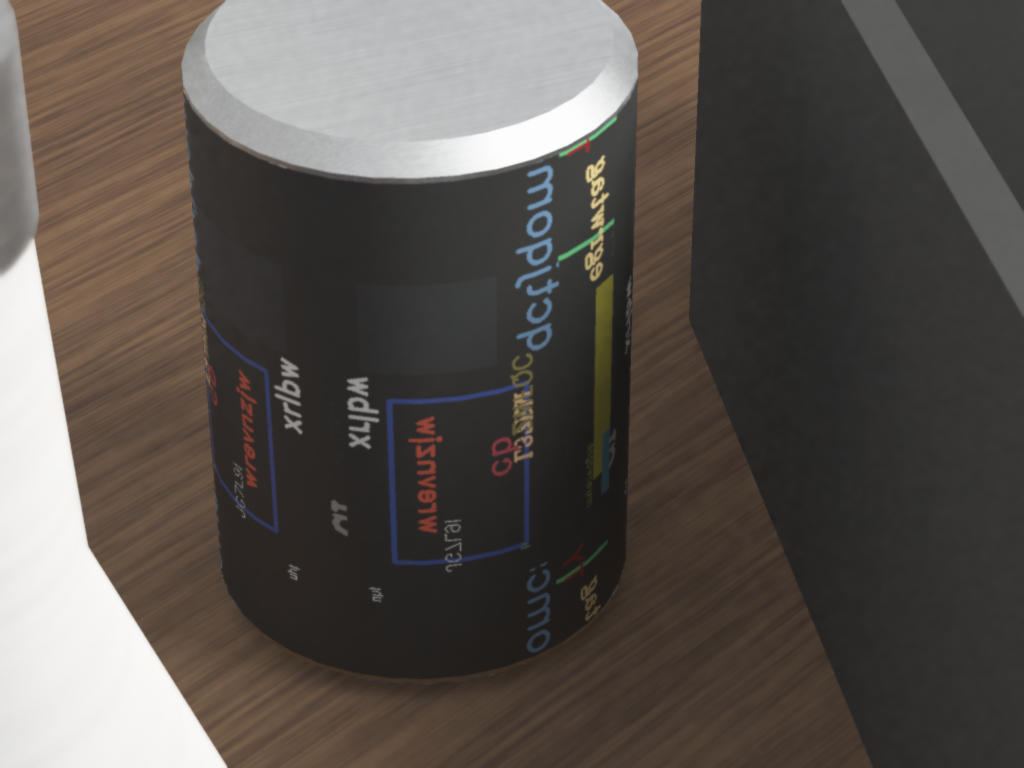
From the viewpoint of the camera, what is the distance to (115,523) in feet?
1.784

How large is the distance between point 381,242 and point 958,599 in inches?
4.06

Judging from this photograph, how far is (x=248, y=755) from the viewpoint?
0.492m

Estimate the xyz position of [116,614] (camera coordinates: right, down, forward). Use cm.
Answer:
(-3.5, 2.0, 25.6)

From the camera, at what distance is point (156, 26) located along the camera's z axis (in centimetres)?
70.0

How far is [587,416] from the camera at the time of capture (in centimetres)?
48.5

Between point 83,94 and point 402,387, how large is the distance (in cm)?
23.4

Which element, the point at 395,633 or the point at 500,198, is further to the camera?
the point at 395,633

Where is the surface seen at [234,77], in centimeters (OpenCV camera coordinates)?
(-4.4, -4.8, 45.8)

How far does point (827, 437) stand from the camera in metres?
0.495

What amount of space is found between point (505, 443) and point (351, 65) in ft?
0.218

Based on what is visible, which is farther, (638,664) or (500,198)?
(638,664)

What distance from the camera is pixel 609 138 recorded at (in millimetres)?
458

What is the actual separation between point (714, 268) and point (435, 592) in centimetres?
11.1

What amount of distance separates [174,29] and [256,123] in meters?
0.256

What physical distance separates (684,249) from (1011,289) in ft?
0.758

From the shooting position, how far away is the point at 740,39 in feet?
1.726

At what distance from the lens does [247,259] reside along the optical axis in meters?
0.462

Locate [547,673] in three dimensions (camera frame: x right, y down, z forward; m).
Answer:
(0.006, 0.051, 0.509)

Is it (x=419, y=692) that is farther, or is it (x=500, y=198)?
(x=419, y=692)

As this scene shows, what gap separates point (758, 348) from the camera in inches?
21.20
